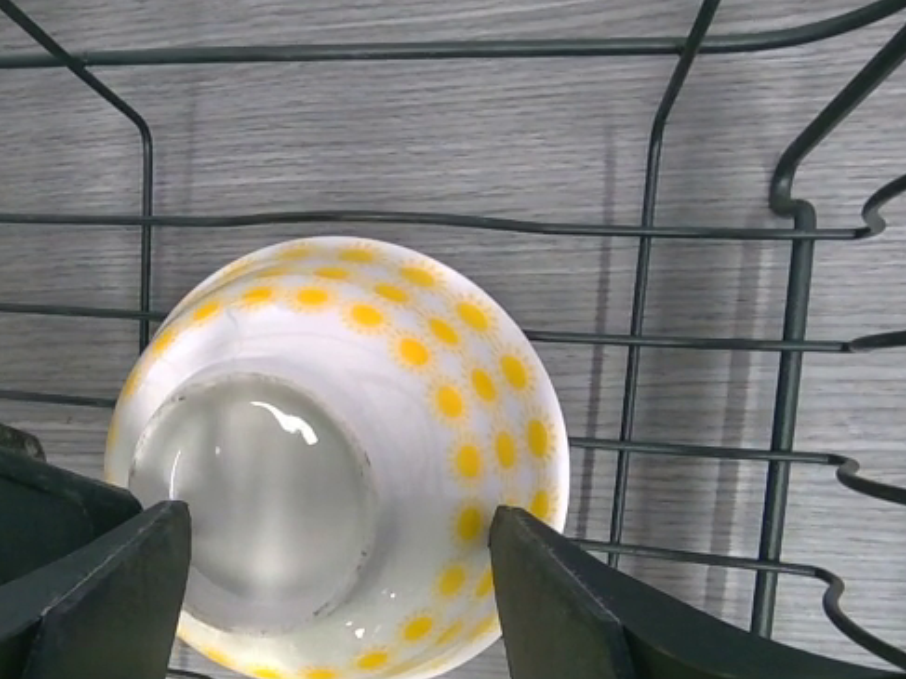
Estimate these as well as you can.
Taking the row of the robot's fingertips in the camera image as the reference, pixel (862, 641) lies below it.
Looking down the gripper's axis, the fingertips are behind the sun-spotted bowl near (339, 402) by 1.1 cm.
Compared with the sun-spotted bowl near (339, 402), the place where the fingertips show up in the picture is lower.
